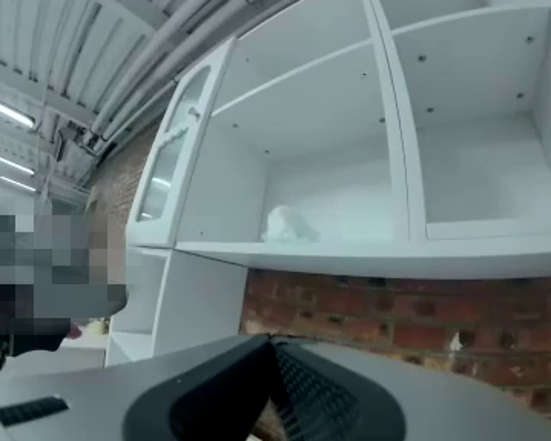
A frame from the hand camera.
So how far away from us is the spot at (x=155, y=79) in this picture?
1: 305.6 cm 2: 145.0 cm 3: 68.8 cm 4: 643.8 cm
2
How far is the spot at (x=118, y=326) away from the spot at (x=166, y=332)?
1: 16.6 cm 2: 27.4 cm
2
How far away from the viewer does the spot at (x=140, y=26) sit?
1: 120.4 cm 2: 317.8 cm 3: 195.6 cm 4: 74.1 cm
1
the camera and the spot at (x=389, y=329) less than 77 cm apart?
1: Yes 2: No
1
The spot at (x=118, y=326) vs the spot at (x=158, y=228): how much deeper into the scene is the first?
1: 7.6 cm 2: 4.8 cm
1
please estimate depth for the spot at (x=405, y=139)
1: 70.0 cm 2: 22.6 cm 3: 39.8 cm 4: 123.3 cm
2
